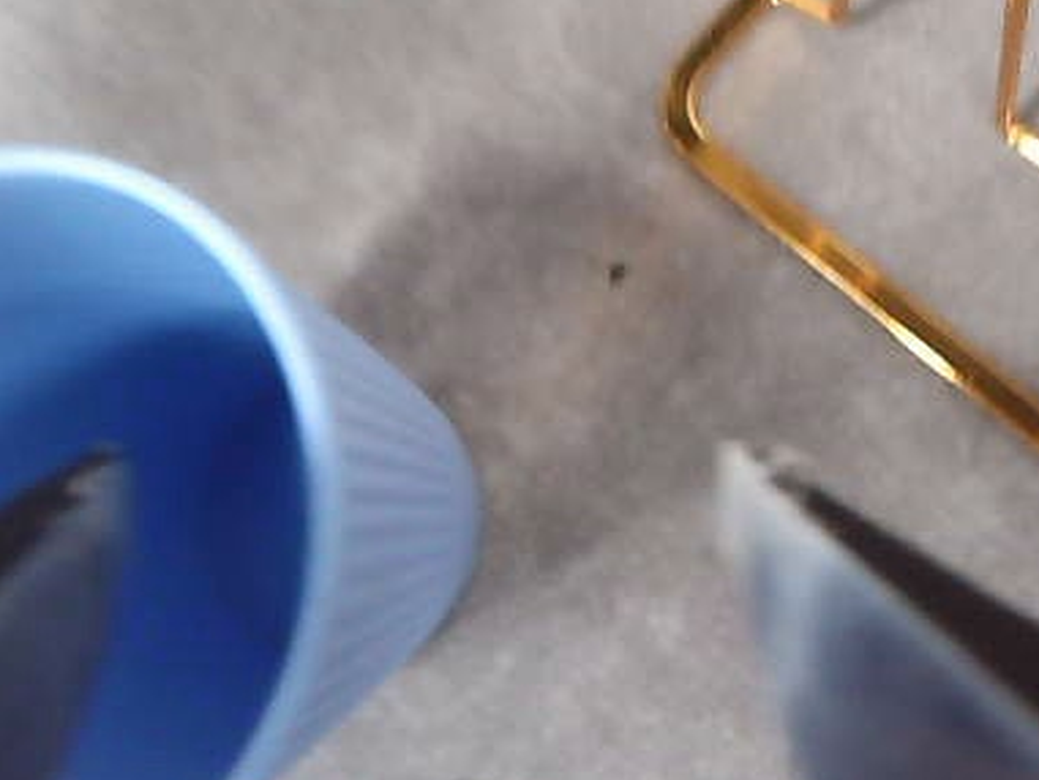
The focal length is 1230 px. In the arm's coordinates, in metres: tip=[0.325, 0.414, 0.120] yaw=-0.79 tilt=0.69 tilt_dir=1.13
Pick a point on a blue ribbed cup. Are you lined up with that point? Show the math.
Blue ribbed cup: at (6, 309)
Spot straight below the gripper: (602, 563)
Error right in the picture ≈ -0.071 m
Error up in the picture ≈ 0.031 m
Picture right, in the arm's axes = (cos(yaw), sin(yaw)) = (cos(-0.79), sin(-0.79)) = (0.704, -0.710)
Picture up, in the arm's axes = (-sin(yaw), cos(yaw)) = (0.710, 0.704)
Move = error right × picture right + error up × picture up = -0.071 × (0.704, -0.710) + 0.031 × (0.710, 0.704) = (-0.028, 0.072) m
Target = tip + move = (0.325, 0.414) + (-0.028, 0.072) = (0.297, 0.486) m
Length of the move = √((-0.028)² + 0.072²) = 0.077 m
Lined up (within 0.02 m)? 0.077 ≥ 0.02, so no
